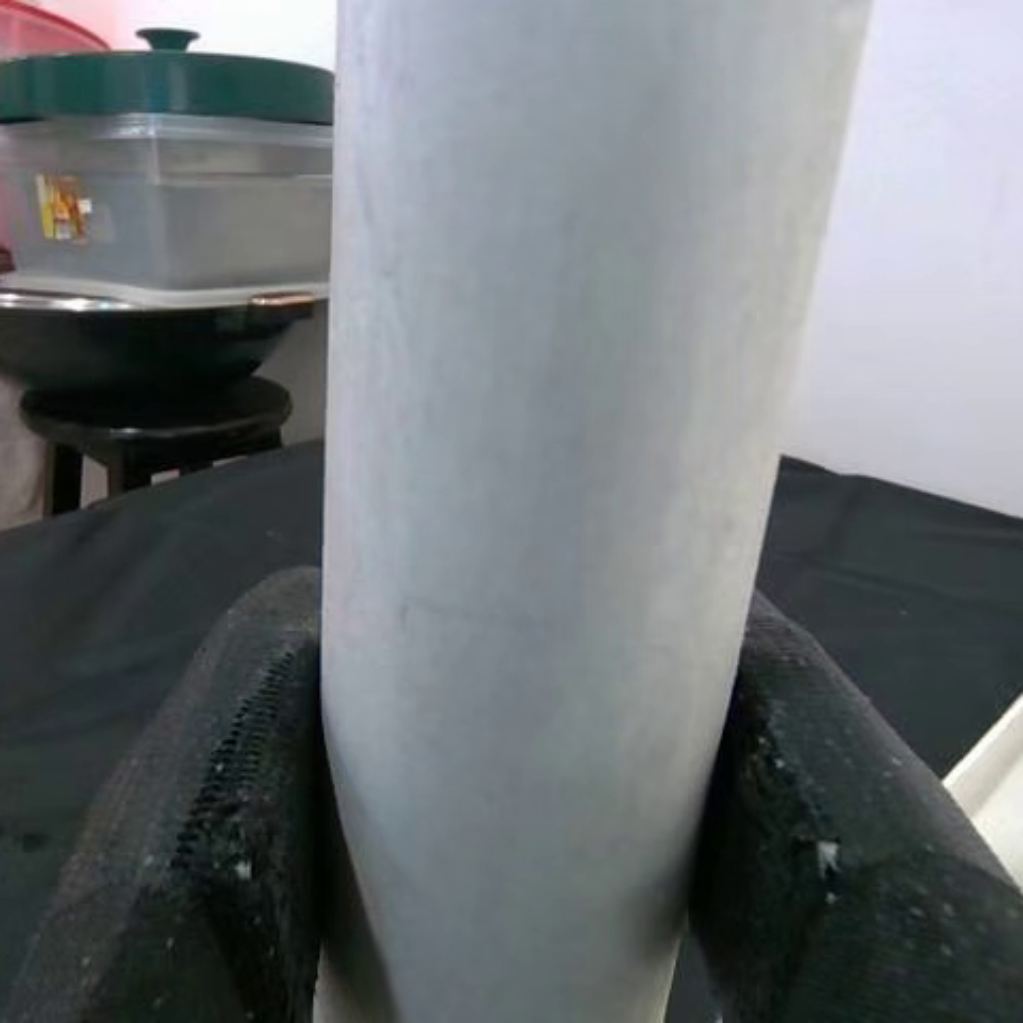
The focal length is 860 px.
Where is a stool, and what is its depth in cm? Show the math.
Pixel: (139, 437)
Edge pixels: (50, 451), (286, 392)
Size in the image = √((286 − 50)² + (451 − 392)²) = 243 px
Actual size ≈ 22.2 cm
Depth = focal length × actual size / size in the image = 860 × 22.2 / 243 = 78.6 cm
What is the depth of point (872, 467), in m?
0.60
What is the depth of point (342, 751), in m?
0.07
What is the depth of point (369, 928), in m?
0.07
